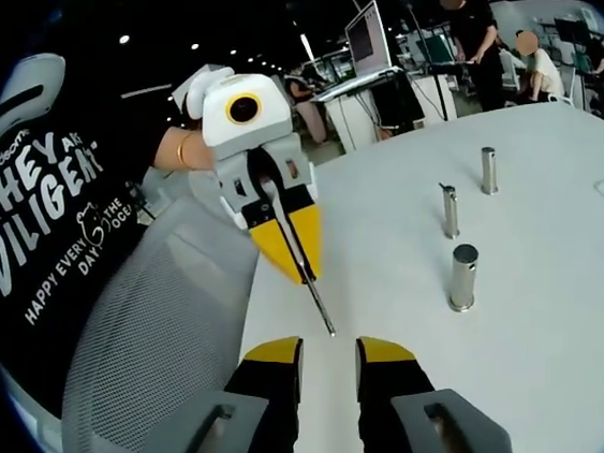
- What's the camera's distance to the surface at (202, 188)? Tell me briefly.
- Somewhere near 39.4 cm.
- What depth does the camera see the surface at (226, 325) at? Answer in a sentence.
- It's about 28.7 cm away.
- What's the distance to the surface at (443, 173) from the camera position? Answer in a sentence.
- The depth is 31.8 cm.
